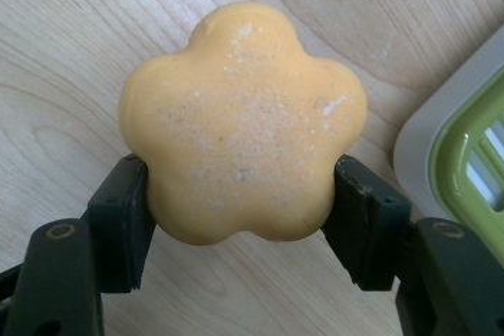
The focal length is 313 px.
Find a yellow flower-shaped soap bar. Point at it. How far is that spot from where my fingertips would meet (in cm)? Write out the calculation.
Where the fingertips would meet: at (242, 181), depth: about 11.2 cm
Yellow flower-shaped soap bar: at (243, 124), depth: about 7.2 cm
Ahead = object depth - fingertip depth = 7.2 - 11.2 = -4.0 cm
Right of the fingertips: about -0.3 cm
Down from the fingertips: about -1.6 cm
Distance = sqrt(ahead^2 + right^2 + down^2) = sqrt((-4.0)^2 + (-0.3)^2 + (-1.6)^2) = 4.3 cm
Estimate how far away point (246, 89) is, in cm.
7.1
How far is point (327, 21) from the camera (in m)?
0.127
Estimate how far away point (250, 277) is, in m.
0.141
